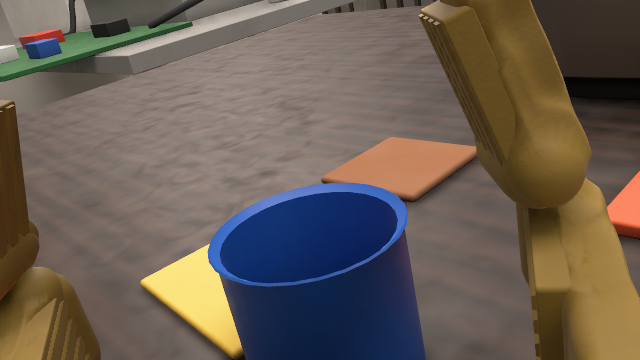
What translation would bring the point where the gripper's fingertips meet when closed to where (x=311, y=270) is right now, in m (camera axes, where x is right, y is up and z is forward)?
(0.002, -0.018, 0.112)

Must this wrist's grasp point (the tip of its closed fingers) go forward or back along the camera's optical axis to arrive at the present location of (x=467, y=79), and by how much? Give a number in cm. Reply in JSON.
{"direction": "back", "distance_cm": 3.6}

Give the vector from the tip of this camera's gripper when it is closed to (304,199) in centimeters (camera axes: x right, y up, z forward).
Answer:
(-0.1, 1.3, 10.0)

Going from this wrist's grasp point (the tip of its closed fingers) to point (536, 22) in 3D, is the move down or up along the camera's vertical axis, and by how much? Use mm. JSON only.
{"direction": "up", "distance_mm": 47}

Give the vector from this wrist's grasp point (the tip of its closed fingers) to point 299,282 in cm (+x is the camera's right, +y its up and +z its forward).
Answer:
(-0.1, -1.0, 3.6)

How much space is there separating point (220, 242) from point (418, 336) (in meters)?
0.080

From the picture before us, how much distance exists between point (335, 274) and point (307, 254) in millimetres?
74

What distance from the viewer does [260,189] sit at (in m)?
0.410

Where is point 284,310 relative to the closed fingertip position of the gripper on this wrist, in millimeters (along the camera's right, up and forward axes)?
(-6, -20, 44)

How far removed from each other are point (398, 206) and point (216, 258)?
6.7cm

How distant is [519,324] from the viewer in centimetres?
22.6

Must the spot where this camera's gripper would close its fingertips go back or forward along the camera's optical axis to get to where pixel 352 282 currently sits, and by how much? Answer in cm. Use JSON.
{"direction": "forward", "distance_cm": 4.2}

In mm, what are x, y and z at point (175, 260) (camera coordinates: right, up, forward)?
(-85, -47, 336)

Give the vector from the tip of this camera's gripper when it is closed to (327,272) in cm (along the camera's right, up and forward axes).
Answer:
(0.9, -1.9, 11.4)

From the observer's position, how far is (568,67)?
0.432 metres

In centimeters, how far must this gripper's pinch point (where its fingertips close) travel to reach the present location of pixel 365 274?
4.8

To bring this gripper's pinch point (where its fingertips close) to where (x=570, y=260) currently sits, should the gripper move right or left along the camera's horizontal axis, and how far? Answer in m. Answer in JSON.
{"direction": "right", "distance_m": 0.048}

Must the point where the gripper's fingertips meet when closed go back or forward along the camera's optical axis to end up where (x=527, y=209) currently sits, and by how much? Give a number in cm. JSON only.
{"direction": "back", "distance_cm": 1.9}

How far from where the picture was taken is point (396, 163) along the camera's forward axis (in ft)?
1.270

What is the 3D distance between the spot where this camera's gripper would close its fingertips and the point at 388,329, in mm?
68
